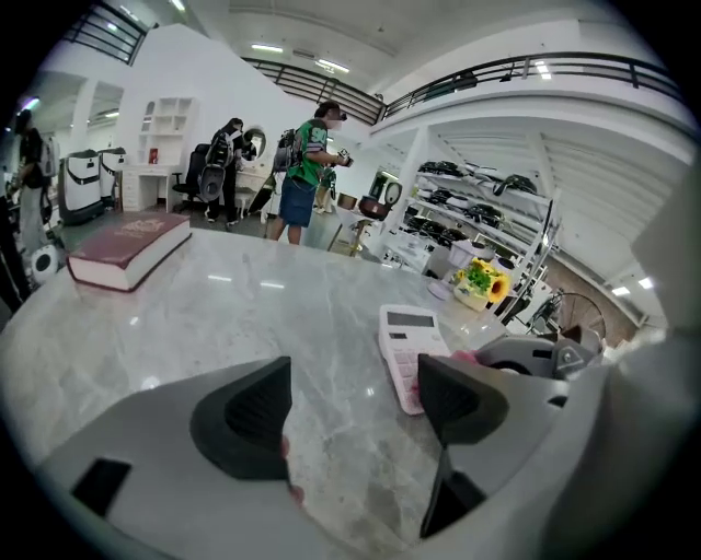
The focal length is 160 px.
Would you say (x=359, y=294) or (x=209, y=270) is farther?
(x=359, y=294)

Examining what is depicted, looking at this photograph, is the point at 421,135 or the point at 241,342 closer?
the point at 241,342

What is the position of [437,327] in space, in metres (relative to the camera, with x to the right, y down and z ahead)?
(0.150, 0.090, 0.268)

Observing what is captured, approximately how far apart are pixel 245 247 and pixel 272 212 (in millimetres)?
3139

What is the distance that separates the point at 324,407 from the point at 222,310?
17.3 centimetres

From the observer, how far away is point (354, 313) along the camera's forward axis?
0.280 m

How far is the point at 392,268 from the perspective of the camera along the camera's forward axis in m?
0.554

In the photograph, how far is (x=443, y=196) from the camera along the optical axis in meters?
1.831

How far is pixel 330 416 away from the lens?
0.428 feet

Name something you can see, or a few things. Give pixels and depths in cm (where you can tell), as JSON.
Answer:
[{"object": "small sunflower pot", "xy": [482, 282], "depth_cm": 44.3}, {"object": "book", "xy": [128, 246]}, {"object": "calculator", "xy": [405, 350], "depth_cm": 21.1}]

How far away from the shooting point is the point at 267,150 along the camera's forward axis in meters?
2.197

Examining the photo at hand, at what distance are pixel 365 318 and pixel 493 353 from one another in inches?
7.65

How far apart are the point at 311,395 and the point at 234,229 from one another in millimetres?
2670

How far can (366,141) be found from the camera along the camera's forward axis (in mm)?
3770

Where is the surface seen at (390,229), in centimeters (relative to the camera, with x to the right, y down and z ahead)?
(59.6, -78.3, 255.3)

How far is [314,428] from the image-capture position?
11.6cm

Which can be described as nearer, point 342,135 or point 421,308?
point 421,308

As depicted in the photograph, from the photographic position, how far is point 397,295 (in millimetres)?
394
